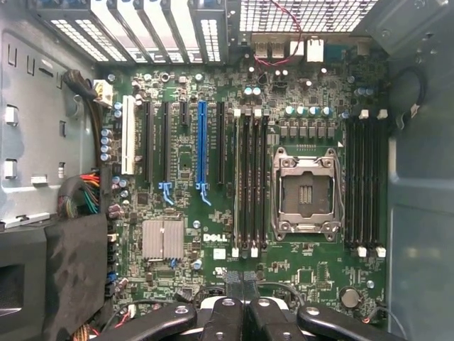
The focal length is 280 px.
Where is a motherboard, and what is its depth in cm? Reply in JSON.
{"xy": [250, 167], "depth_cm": 31.2}
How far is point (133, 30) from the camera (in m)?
0.243
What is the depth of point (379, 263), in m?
0.311
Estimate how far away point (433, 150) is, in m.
0.244
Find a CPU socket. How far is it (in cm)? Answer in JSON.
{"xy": [303, 186], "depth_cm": 31.0}
